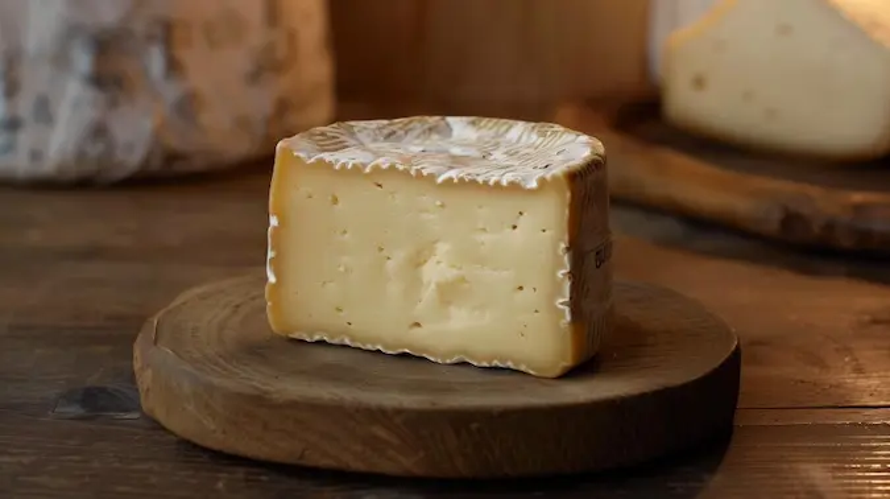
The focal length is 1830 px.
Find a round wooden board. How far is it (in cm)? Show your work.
Pixel: (435, 403)
Edges: (140, 387), (736, 398)
Span in the image = √((736 - 140)² + (398 - 387)²) = 596 px
Actual span ≈ 20.6 cm
Depth = focal length · actual span / span in the image = 1830 · 20.6 / 596 = 63.3 cm
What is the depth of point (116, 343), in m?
0.753
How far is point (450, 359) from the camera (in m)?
0.660
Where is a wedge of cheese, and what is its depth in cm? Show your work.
Pixel: (443, 240)
Edges: (272, 225), (607, 256)
Span in the image = √((607 - 272)² + (256 - 225)²) = 336 px
Actual span ≈ 12.2 cm
Depth = focal length · actual span / span in the image = 1830 · 12.2 / 336 = 66.4 cm
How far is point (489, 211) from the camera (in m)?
0.651
